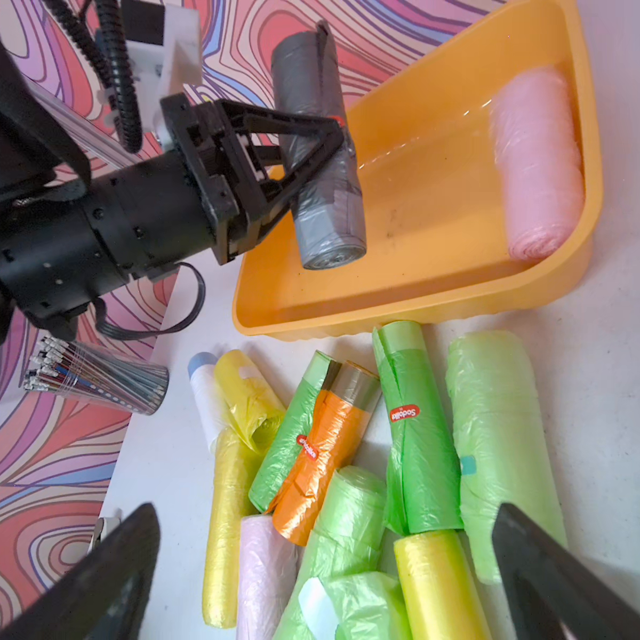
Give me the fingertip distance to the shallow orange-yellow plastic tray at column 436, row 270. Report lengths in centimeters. The distance separating the shallow orange-yellow plastic tray at column 436, row 270 from the fingertips is 28.1 cm.
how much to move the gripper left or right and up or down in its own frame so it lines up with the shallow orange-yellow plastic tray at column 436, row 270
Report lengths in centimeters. The sideways and vertical offset from the gripper's axis to the shallow orange-yellow plastic tray at column 436, row 270 is 10.3 cm to the right and 2.4 cm down.
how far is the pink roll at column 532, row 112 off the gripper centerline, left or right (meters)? Seen from the wrist camera, the pink roll at column 532, row 112 is offset from the fingertips by 0.157 m to the right.
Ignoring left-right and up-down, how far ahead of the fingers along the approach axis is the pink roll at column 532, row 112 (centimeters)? Looking down the gripper's axis, the fingertips are behind the pink roll at column 532, row 112 by 25.1 cm.
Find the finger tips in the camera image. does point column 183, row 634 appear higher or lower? Point column 183, row 634 is lower in the camera image.
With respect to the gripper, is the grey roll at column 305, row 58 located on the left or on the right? With respect to the fingers, the grey roll at column 305, row 58 is located on the left.
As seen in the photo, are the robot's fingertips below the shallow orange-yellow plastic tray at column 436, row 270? Yes.
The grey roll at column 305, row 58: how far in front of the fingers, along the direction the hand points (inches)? Moving straight along its axis, the tool tip reaches the level of the grey roll at column 305, row 58 after 9.1 in.
